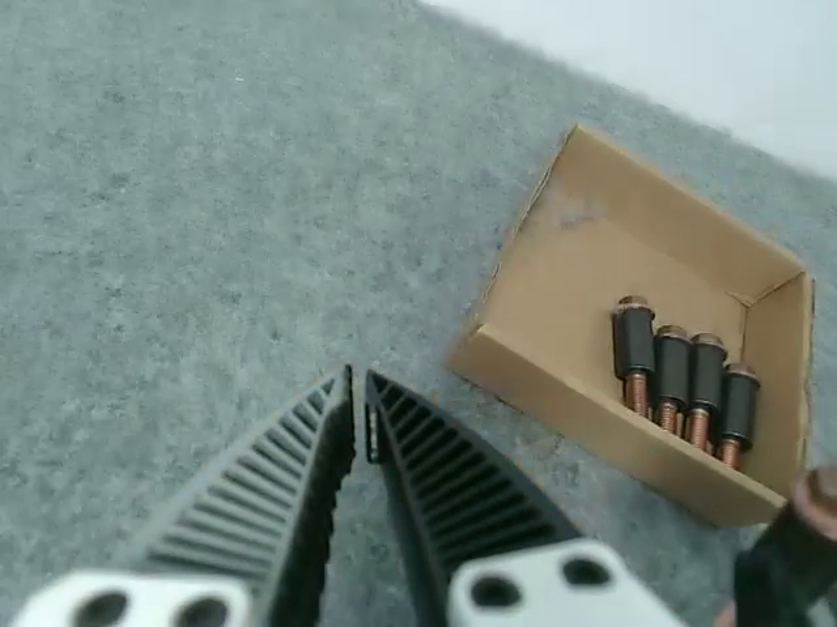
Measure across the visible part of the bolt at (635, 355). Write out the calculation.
True size ≈ 1.8 cm
Edge pixels: (615, 356), (652, 355)
Apparent size = √((652 - 615)² + (356 - 355)²) = 37 px
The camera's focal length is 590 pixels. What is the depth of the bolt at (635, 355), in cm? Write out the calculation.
Distance = focal length × true size / apparent size = 590 × 1.8 / 37 = 28.7 cm
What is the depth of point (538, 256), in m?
0.340
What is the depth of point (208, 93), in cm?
31.9
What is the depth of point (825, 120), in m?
0.456
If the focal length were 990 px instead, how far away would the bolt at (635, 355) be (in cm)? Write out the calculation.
Distance = focal length × true size / apparent size = 990 × 1.8 / 37 = 48.2 cm
